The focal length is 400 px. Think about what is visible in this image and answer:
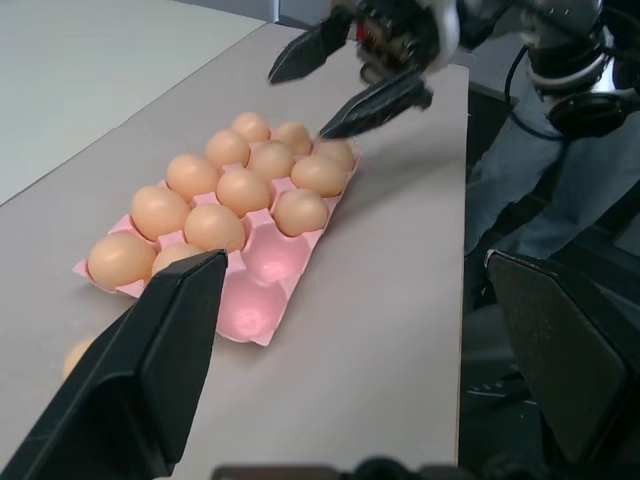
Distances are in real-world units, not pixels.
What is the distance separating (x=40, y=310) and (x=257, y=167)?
0.610ft

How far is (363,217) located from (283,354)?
15.4cm

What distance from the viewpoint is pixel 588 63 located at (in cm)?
31.8

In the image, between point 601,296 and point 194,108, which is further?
point 194,108

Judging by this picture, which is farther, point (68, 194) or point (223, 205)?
point (68, 194)

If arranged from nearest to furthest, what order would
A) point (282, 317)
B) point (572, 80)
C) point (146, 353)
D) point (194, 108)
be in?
1. point (146, 353)
2. point (282, 317)
3. point (572, 80)
4. point (194, 108)

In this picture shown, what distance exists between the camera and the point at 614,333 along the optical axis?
6.4 centimetres

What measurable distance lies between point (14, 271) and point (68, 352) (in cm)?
8.5

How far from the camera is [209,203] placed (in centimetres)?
27.4

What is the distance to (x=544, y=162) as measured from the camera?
2.933ft

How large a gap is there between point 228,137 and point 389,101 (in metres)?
0.155

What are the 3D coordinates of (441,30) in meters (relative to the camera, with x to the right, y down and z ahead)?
(0.080, -0.140, 0.258)

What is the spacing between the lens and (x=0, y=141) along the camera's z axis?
37.3cm

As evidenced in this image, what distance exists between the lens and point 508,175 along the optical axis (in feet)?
3.056

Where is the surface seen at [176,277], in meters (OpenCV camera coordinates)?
(-0.028, 0.007, 0.078)

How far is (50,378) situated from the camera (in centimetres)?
22.3

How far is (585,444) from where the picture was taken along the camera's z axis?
6.8 centimetres

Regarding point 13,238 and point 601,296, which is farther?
point 13,238

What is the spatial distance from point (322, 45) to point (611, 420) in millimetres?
284

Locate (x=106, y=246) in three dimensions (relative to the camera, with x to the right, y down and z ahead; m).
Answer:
(-0.132, 0.003, 0.241)

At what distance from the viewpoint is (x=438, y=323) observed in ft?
0.917

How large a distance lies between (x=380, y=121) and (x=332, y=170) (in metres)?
0.070

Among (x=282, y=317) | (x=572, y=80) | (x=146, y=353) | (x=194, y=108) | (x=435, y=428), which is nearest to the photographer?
(x=146, y=353)
